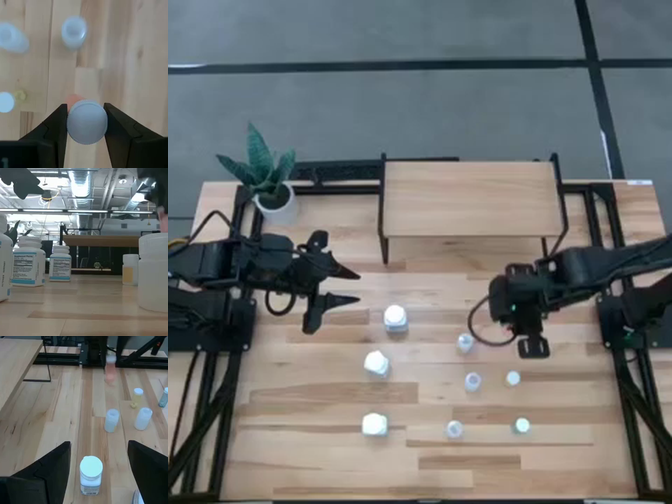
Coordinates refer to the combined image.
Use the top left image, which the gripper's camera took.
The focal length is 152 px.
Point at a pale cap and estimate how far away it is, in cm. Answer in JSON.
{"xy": [87, 122], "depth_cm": 9.3}
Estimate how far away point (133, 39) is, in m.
0.243
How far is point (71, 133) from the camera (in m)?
0.093
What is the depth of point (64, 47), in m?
0.246
